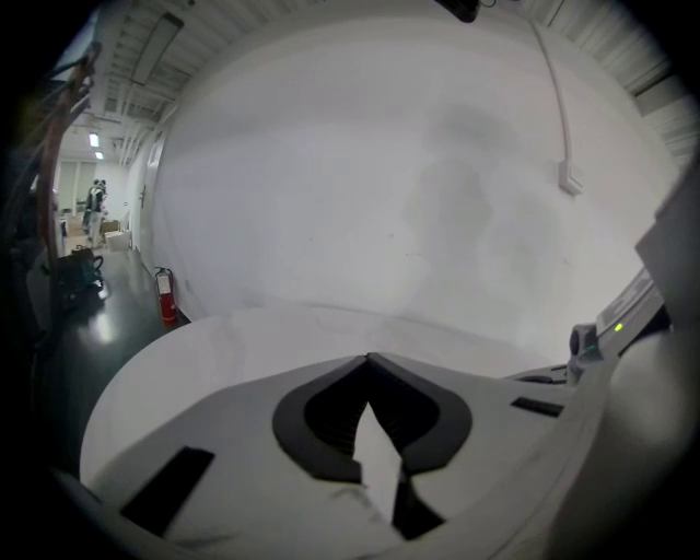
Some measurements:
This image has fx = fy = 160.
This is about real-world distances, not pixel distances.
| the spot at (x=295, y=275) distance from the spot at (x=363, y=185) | 33.4cm |
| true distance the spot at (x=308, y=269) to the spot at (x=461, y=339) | 49.3cm |
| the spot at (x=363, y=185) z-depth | 41.8cm |
